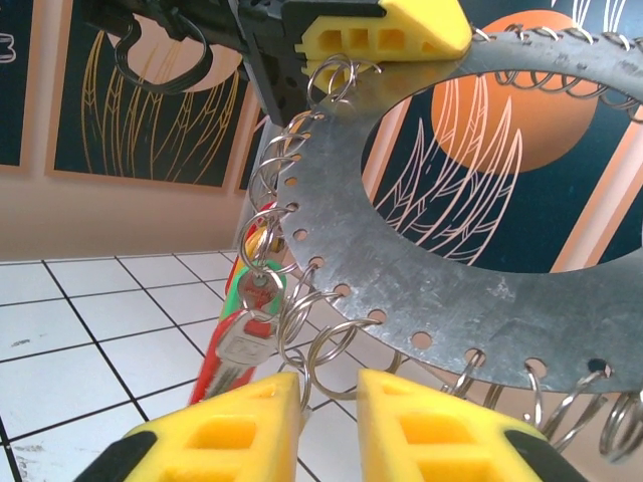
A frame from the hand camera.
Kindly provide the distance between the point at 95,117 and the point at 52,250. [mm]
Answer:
224 millimetres
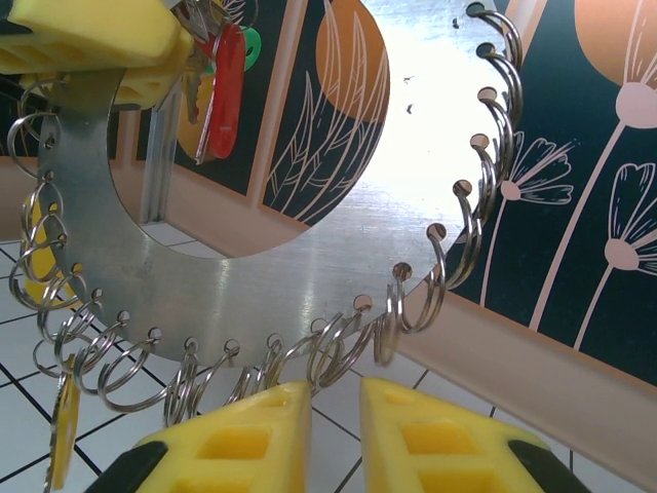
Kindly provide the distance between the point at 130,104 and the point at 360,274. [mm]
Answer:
107 millimetres
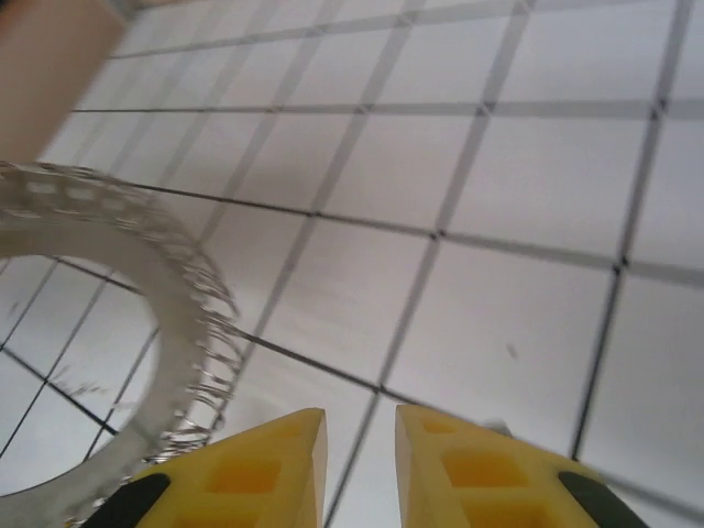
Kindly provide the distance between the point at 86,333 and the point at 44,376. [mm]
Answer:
53 millimetres
